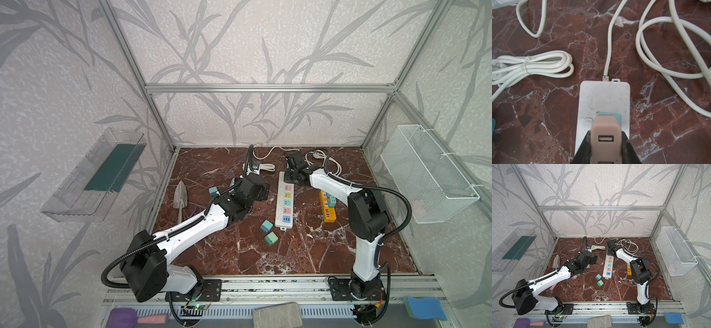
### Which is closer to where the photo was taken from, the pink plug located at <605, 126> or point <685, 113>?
The pink plug located at <605, 126>.

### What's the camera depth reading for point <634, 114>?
Around 0.157m.

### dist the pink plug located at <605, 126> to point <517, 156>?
Around 0.221m.

